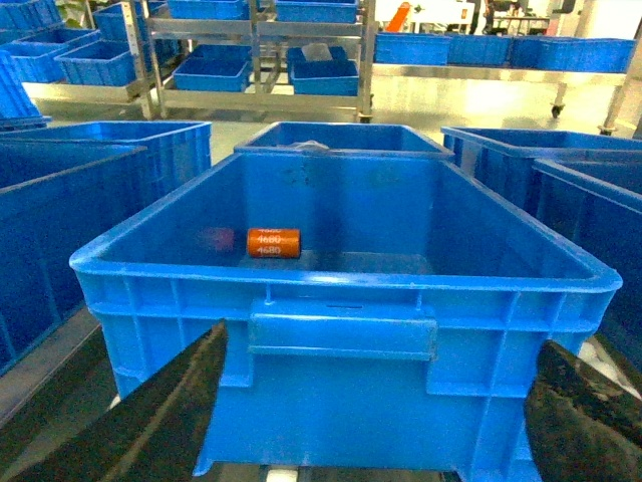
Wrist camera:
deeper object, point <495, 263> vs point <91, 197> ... Point <91, 197>
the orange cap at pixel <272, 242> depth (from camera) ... 0.61 meters
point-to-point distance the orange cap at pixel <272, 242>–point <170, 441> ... 0.54 meters
